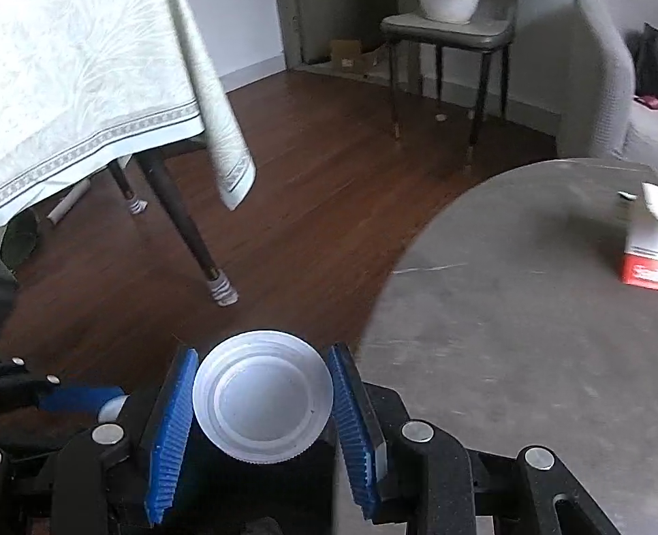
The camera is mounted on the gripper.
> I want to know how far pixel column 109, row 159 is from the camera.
52.1 centimeters
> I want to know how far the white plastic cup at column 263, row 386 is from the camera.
11.8 centimeters
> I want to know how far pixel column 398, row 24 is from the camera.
118.3 centimeters
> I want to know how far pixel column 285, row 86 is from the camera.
200.9 centimeters
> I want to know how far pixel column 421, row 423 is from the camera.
8.5 centimeters
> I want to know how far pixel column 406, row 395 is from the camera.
17.0 centimeters
